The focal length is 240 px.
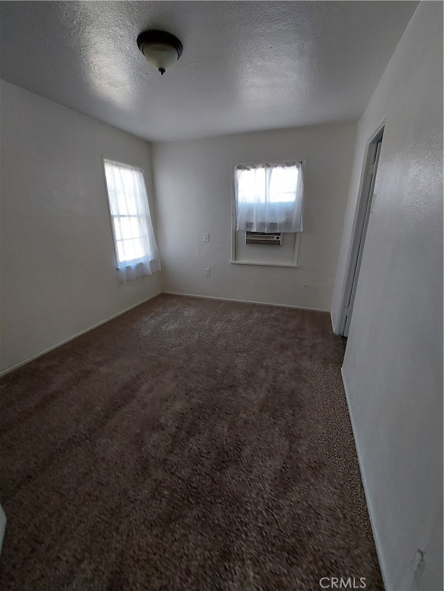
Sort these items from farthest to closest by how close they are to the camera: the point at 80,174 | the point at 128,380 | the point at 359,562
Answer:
the point at 80,174 > the point at 128,380 > the point at 359,562

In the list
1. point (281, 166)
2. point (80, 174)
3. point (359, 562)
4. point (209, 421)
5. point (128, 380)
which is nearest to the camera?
point (359, 562)

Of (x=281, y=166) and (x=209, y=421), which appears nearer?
(x=209, y=421)

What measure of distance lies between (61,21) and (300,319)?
10.8ft

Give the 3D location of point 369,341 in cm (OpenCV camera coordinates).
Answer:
(88, 27, 140)

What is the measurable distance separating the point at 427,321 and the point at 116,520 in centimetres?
155

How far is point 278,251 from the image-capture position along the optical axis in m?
3.48

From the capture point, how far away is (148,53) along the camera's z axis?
147 cm

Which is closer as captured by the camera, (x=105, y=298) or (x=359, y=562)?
(x=359, y=562)

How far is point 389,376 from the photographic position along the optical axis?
1.05 metres

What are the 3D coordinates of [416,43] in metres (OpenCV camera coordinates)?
(0.97, -1.26, 1.18)

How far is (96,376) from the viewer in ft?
6.88

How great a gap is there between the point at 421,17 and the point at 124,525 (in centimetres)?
279

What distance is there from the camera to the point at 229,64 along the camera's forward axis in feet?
5.51

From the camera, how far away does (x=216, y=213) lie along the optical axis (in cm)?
360

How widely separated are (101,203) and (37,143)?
80 centimetres

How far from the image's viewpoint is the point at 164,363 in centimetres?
229

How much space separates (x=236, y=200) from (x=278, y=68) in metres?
1.69

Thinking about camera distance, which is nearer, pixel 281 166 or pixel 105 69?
pixel 105 69

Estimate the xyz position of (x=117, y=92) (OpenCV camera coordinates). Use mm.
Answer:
(-915, -1780, 2064)

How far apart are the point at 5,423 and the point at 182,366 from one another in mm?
1277

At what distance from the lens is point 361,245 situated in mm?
2338

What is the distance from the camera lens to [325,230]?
319 centimetres
